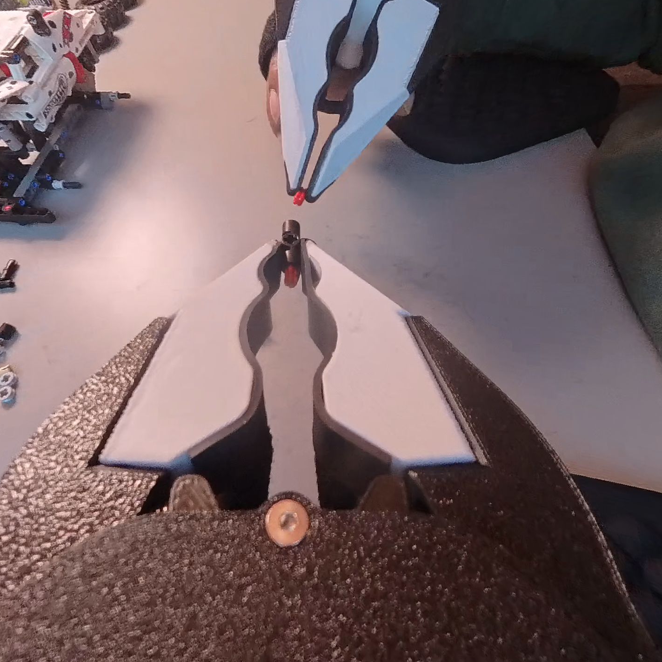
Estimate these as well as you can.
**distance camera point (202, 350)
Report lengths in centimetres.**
8.5 cm.

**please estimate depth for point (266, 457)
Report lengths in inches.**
7.0 in.

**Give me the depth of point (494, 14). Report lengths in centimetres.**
24.5 cm.

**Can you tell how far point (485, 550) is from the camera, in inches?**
2.2 in.

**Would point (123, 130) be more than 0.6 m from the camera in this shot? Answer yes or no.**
No.

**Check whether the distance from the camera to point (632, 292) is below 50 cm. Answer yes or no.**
Yes.

